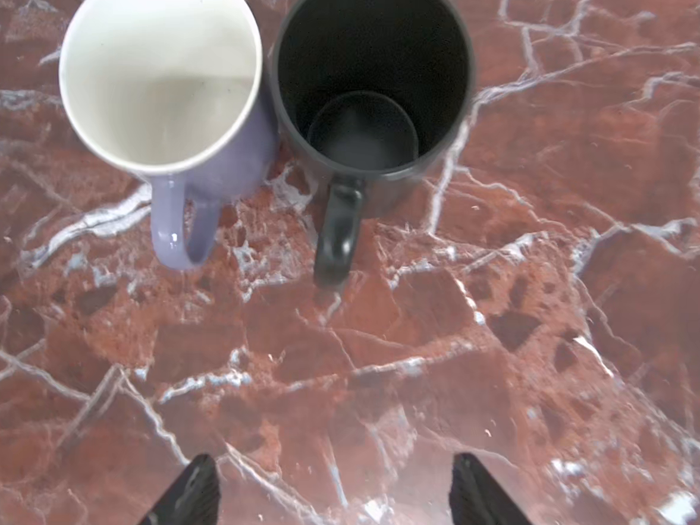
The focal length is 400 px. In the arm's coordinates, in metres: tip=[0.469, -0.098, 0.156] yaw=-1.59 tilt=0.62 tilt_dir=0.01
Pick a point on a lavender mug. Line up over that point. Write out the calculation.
Lavender mug: pixel (195, 44)
Where the gripper would land: (335, 380)
Error right in the picture ≈ -0.073 m
Error up in the picture ≈ 0.169 m
Picture right, in the arm's axes = (cos(yaw), sin(yaw)) = (cos(-1.59), sin(-1.59)) = (-0.019, -1.000)
Picture up, in the arm's axes = (-sin(yaw), cos(yaw)) = (1.000, -0.019)
Move = error right × picture right + error up × picture up = -0.073 × (-0.019, -1.000) + 0.169 × (1.000, -0.019) = (0.170, 0.070) m
Target = tip + move = (0.469, -0.098) + (0.170, 0.070) = (0.639, -0.028) m
Length of the move = √(0.170² + 0.070²) = 0.184 m
Already lined up (within 0.02 m)? 0.184 ≥ 0.02, so no
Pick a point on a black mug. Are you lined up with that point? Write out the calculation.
Black mug: pixel (374, 61)
Where the gripper would land: (335, 380)
Error right in the picture ≈ 0.022 m
Error up in the picture ≈ 0.160 m
Picture right, in the arm's axes = (cos(yaw), sin(yaw)) = (cos(-1.59), sin(-1.59)) = (-0.019, -1.000)
Picture up, in the arm's axes = (-sin(yaw), cos(yaw)) = (1.000, -0.019)
Move = error right × picture right + error up × picture up = 0.022 × (-0.019, -1.000) + 0.160 × (1.000, -0.019) = (0.160, -0.025) m
Target = tip + move = (0.469, -0.098) + (0.160, -0.025) = (0.629, -0.123) m
Length of the move = √(0.160² + (-0.025)²) = 0.162 m
Lined up (within 0.02 m)? 0.162 ≥ 0.02, so no
